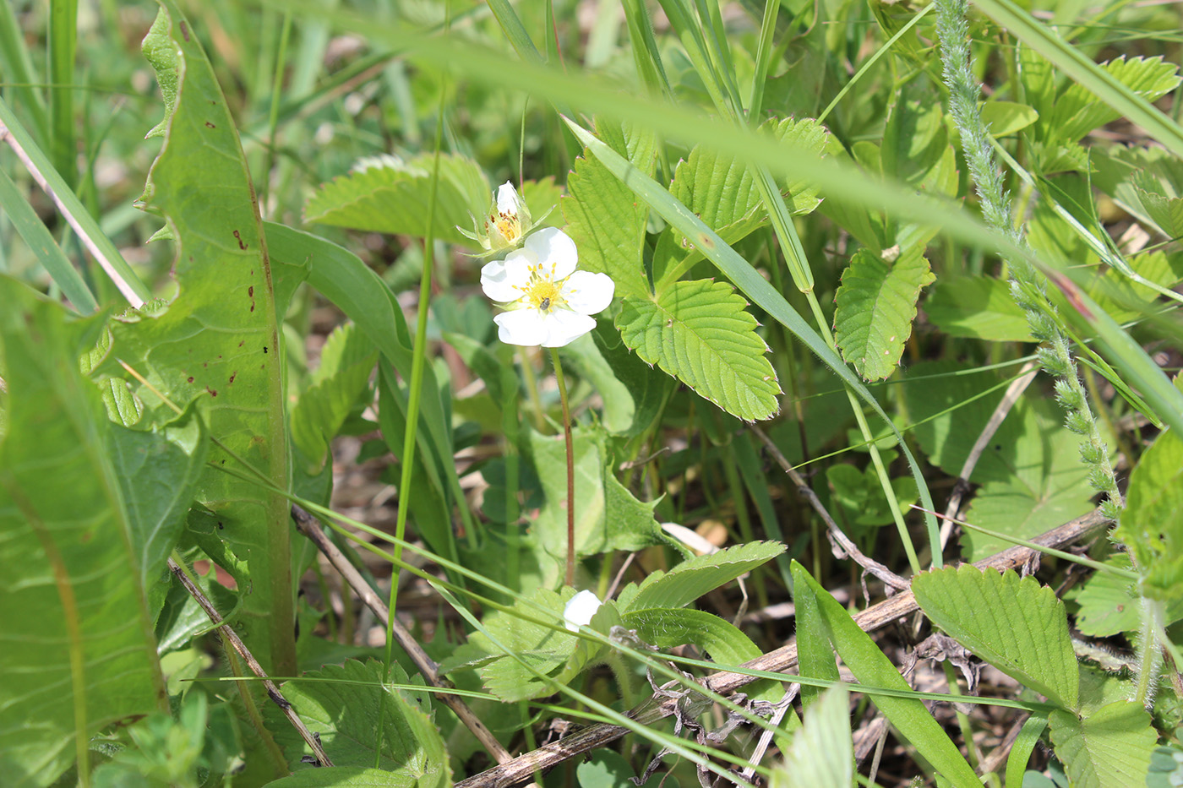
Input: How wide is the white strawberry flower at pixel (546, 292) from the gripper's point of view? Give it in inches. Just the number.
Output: 0.8
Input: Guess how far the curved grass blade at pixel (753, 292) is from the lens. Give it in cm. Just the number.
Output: 15.2
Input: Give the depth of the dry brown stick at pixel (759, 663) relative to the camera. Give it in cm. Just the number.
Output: 15.6
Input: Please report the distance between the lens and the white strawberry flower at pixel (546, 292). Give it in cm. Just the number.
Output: 16.0
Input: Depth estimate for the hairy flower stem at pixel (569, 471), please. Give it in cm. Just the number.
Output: 16.5
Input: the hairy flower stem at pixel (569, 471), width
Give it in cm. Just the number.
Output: 0.1
